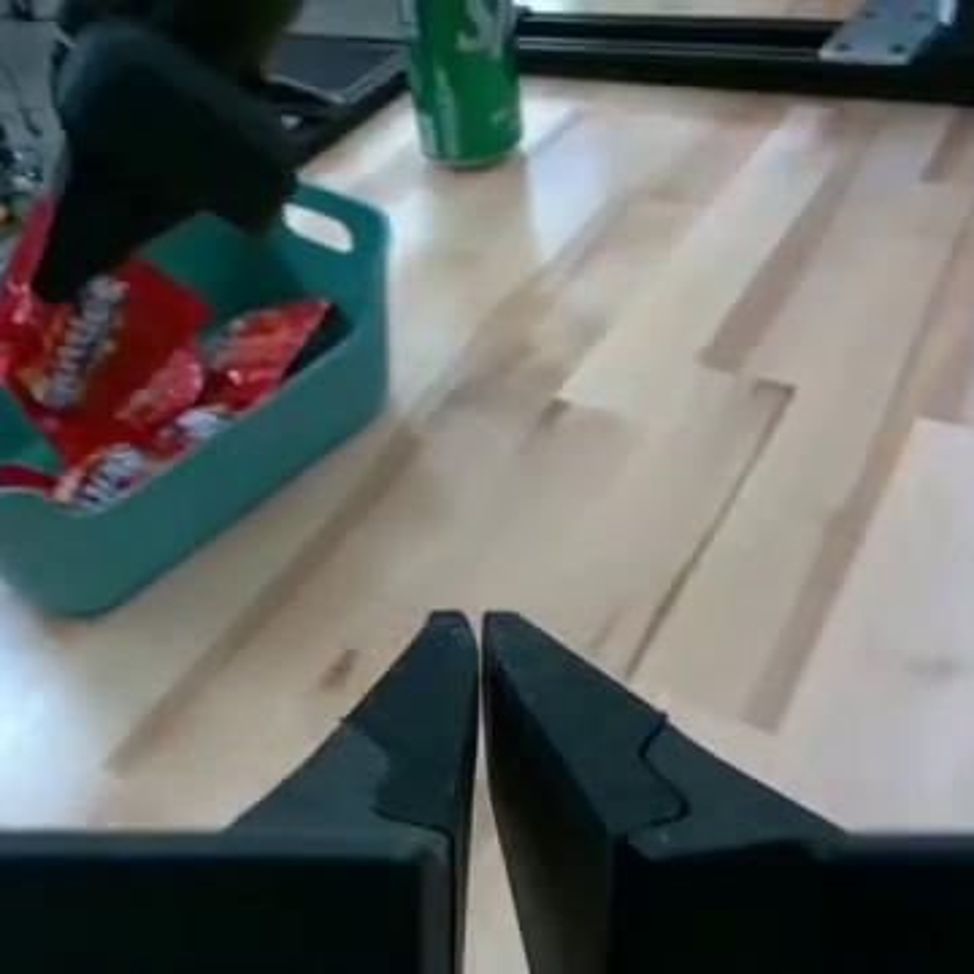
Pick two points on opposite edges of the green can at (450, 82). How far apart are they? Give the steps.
True span ≈ 6.3 cm
Edge pixels: (409, 85), (517, 79)
Span in the image = sqrt((517 - 409)^2 + (85 - 79)^2) = 108 px
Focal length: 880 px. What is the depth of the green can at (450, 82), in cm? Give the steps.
Distance from the camera = focal length * true span / span in the image = 880 * 6.3 / 108 = 51.3 cm
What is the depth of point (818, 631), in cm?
27.1
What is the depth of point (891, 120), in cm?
49.5
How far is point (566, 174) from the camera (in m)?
0.517
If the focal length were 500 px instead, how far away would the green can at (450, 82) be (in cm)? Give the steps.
Distance from the camera = focal length * true span / span in the image = 500 * 6.3 / 108 = 29.2 cm
